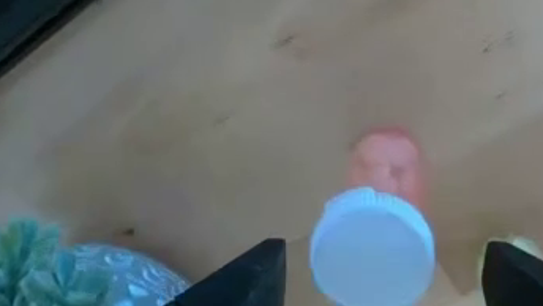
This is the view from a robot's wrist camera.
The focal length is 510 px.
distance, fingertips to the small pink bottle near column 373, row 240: 10 millimeters.
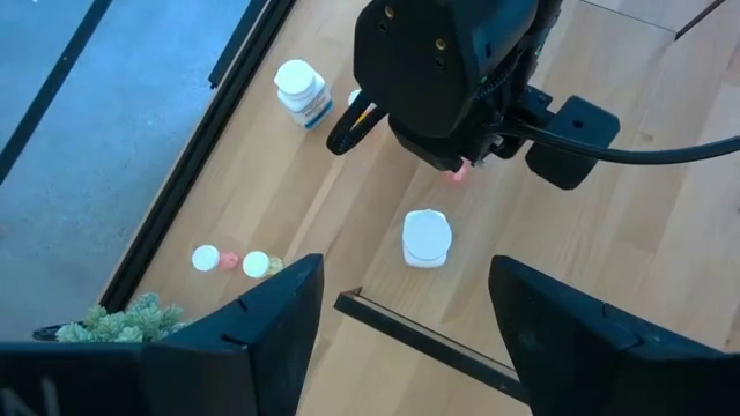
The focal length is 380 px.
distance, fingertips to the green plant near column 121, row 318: 342 millimeters.
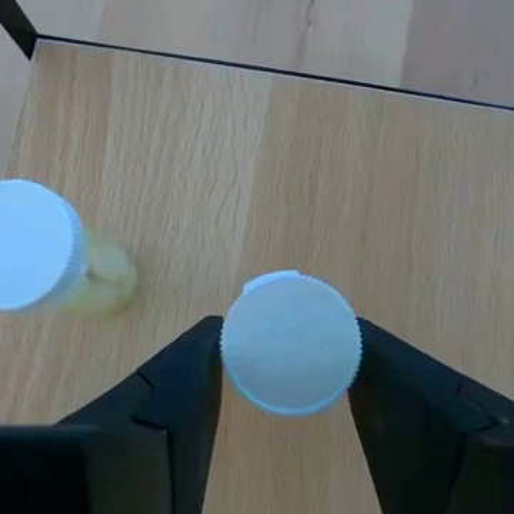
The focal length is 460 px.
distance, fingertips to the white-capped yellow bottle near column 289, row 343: 27 millimeters.
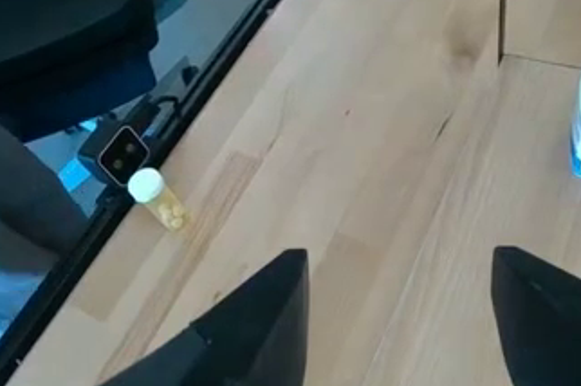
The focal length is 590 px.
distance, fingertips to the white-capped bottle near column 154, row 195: 386 millimeters.
